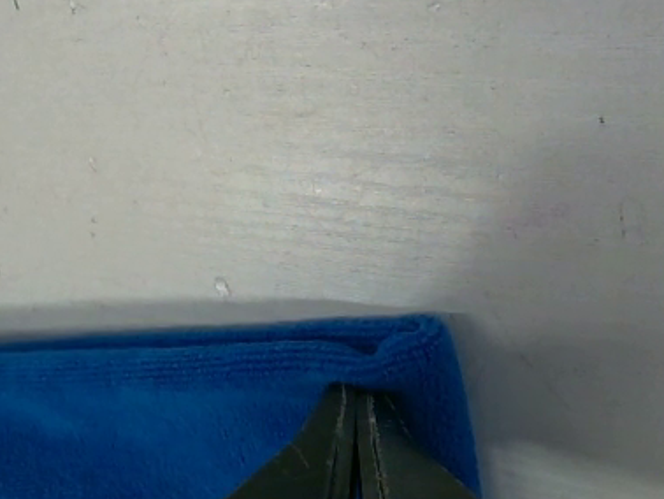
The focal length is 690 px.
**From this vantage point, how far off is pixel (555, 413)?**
Somewhere near 13.5 cm.

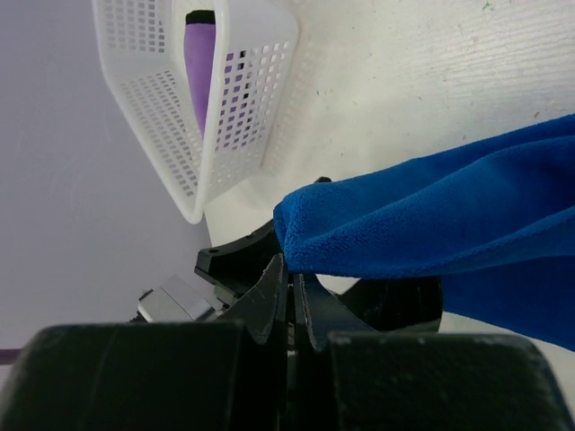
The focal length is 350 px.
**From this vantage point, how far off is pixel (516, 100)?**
Somewhere near 20.5 cm.

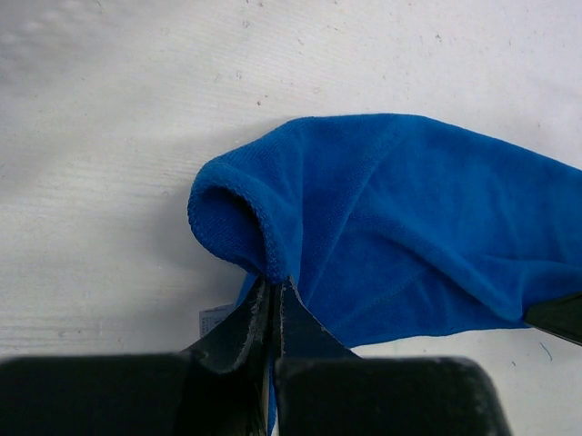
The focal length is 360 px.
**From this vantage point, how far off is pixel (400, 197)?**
Somewhere near 23.3 cm.

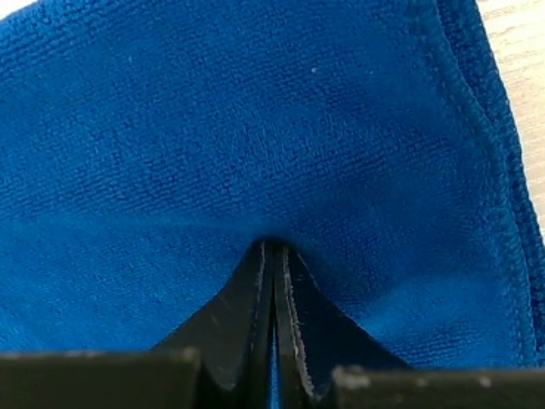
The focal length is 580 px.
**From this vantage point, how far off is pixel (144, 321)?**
Somewhere near 16.3 cm.

